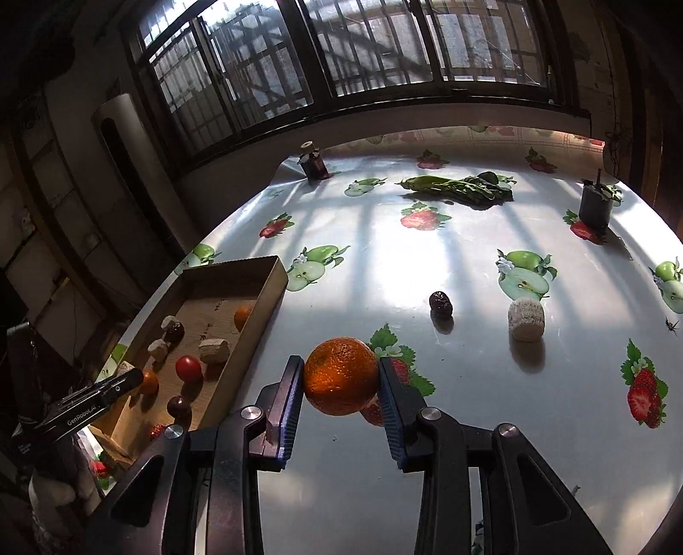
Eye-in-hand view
Give your best guess for how wide the tangerine @ <340, 370> is.
About 0.032 m
distance the tangerine @ <340, 370> and the box @ <205, 295>
About 0.338 m
Which one is closer up, the box @ <205, 295> or the tangerine @ <340, 370>?
The tangerine
